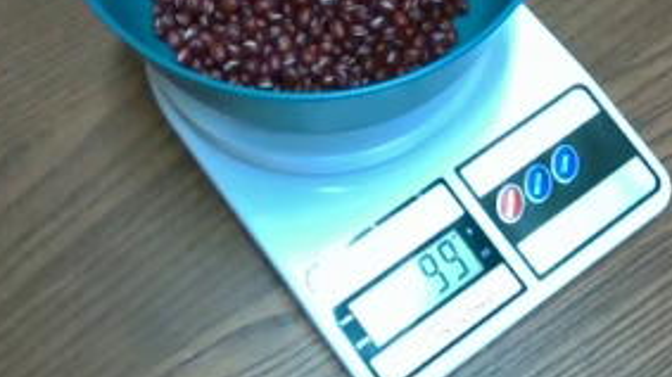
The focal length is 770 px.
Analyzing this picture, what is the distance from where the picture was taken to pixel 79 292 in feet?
1.043

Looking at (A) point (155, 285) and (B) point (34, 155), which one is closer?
(A) point (155, 285)

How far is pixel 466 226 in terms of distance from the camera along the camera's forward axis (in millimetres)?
300

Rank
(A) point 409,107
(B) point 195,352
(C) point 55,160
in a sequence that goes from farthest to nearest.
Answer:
(C) point 55,160, (B) point 195,352, (A) point 409,107

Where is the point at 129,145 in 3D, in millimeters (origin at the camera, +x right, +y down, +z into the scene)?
(-88, -18, 343)

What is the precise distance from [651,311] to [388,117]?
0.134 meters

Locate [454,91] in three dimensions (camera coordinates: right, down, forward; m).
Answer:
(0.046, -0.037, 0.299)

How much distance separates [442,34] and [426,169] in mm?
53

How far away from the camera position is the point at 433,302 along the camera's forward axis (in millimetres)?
292

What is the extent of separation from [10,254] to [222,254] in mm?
87

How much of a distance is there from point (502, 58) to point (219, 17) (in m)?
0.115

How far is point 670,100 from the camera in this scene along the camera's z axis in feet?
1.107

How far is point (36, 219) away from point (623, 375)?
0.816 ft

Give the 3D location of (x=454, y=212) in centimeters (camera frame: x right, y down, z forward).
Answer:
(4.7, 1.0, 30.2)

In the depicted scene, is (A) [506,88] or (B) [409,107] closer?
(B) [409,107]

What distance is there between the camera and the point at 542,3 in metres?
0.360

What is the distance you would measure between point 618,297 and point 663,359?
30mm

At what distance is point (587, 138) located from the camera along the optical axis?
1.022 feet

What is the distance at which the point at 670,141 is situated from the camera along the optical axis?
33.0 centimetres

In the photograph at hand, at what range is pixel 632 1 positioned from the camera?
1.174 ft

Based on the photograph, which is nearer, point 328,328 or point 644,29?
point 328,328

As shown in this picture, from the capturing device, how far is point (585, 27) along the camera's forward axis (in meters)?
0.354

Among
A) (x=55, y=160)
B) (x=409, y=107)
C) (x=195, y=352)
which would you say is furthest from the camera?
(x=55, y=160)
